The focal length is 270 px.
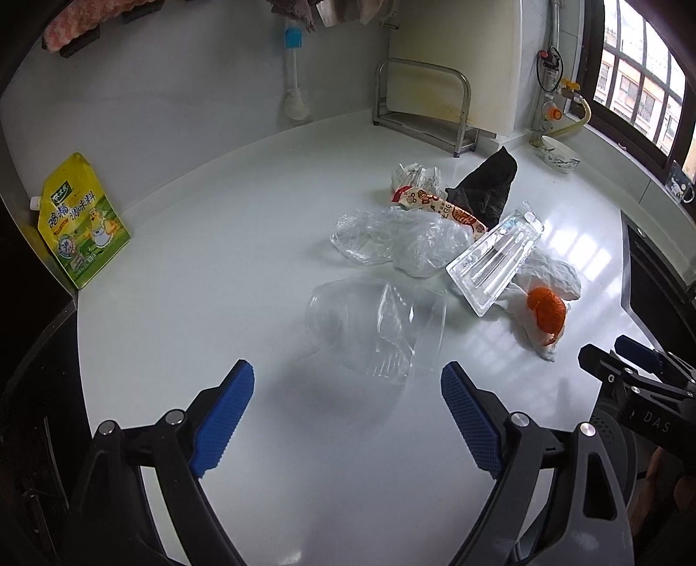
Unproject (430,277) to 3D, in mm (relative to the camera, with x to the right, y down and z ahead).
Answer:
(79, -14, 250)

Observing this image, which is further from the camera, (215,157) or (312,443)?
(215,157)

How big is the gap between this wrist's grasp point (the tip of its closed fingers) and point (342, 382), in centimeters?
6.9

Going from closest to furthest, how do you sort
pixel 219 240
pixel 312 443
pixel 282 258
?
1. pixel 312 443
2. pixel 282 258
3. pixel 219 240

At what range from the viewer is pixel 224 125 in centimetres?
33.0

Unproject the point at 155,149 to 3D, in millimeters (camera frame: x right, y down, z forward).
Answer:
(-286, -211, 274)

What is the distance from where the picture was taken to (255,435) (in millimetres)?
165

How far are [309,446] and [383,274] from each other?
0.165 m

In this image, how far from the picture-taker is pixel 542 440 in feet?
0.180

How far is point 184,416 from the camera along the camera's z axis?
68 millimetres

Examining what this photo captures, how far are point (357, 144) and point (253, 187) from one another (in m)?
0.215

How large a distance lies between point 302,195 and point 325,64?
0.937 feet

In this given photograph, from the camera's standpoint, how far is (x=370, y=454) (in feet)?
0.521

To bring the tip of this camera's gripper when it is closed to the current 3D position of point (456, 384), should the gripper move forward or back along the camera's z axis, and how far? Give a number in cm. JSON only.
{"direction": "back", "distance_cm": 3.4}

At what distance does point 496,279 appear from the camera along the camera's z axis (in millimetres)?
228

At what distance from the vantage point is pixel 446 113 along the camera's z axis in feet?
1.249

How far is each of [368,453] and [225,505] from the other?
4.48 inches

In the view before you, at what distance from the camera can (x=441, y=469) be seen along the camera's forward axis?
14.9cm

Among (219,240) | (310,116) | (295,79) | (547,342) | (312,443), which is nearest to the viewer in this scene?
(312,443)

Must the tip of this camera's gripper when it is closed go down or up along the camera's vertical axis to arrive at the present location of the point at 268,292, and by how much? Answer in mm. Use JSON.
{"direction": "up", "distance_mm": 34}

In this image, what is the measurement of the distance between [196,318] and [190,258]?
0.298ft

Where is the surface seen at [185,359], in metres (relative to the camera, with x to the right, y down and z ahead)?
(-0.145, 0.060, 0.199)

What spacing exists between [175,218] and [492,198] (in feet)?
1.420

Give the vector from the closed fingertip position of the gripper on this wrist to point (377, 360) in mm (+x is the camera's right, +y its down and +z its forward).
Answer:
(23, 18, 72)

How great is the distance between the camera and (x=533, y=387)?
179mm

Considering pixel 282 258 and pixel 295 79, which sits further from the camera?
pixel 295 79

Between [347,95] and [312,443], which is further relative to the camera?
[347,95]
